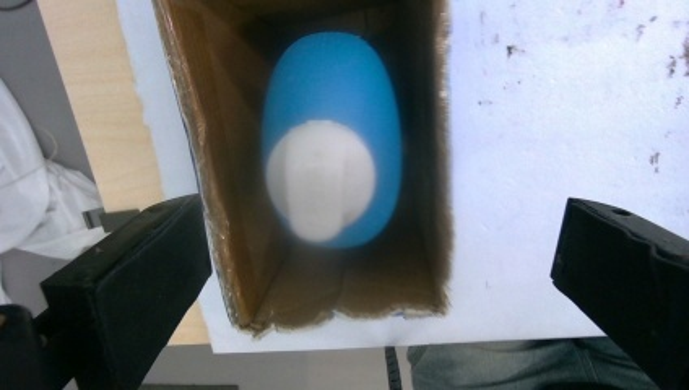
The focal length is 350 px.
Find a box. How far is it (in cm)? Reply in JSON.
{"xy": [290, 281], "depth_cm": 18.9}
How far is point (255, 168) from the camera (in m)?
0.190
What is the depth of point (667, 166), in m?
0.273
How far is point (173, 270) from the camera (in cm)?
7.8
